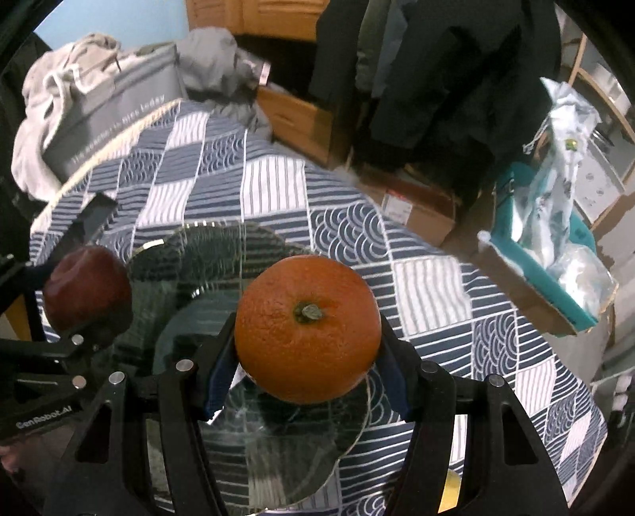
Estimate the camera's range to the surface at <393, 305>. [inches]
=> Looks like 8.2 in.
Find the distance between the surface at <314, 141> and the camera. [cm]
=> Approximately 71.4 cm.
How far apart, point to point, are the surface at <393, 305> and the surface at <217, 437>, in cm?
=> Close to 19.8 cm.
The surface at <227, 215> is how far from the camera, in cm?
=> 25.9 cm, roughly.
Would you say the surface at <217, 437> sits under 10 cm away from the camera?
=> no
